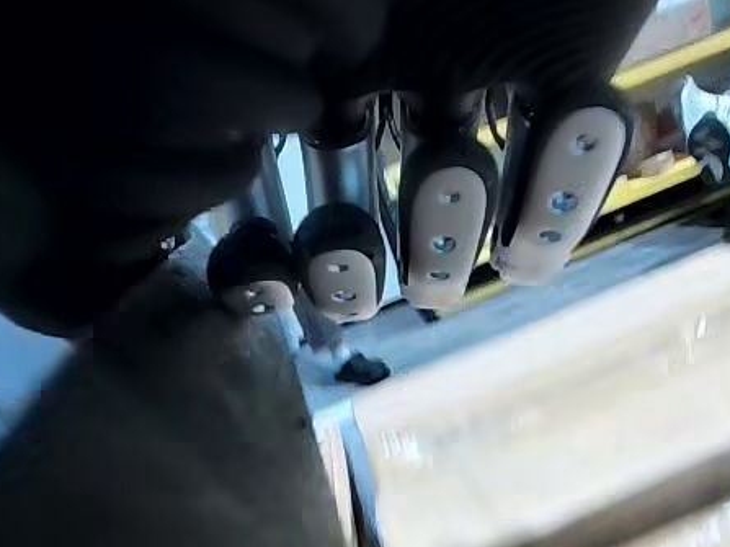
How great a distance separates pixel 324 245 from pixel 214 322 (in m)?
0.024

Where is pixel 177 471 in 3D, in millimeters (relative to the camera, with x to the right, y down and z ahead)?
(-29, 30, 75)

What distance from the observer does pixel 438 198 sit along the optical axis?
0.274 feet

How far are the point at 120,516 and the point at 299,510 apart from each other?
34 millimetres

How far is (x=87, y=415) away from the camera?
0.074 m

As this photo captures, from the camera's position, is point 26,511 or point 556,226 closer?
point 26,511

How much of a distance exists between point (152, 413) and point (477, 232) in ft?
0.206

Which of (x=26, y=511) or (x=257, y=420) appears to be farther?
(x=257, y=420)

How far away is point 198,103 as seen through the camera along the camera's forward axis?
0.061m

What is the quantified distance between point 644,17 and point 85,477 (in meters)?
0.099

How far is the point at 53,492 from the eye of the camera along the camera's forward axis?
64 millimetres

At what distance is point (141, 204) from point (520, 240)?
2.44 inches

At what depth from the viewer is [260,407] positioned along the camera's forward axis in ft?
0.305

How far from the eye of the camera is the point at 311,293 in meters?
0.096

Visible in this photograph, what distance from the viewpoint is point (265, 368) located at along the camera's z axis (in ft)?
0.316

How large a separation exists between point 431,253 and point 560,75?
3.5cm

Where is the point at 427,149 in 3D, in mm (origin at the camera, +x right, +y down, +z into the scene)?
(10, -19, 81)

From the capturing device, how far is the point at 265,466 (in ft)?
0.288

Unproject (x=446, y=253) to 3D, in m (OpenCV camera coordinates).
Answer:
(0.015, -0.004, 0.092)

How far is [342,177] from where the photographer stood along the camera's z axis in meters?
0.087
